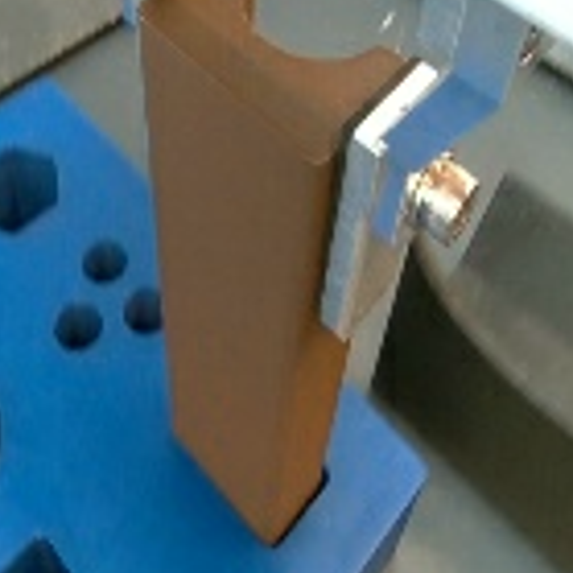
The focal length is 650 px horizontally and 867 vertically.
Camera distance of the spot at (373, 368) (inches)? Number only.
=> 12.1
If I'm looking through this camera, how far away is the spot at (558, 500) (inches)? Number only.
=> 9.9
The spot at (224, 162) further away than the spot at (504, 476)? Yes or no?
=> no
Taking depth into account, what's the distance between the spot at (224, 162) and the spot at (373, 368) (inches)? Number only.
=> 7.5
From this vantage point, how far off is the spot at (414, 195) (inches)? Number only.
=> 4.7
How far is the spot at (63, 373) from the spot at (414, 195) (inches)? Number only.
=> 6.1
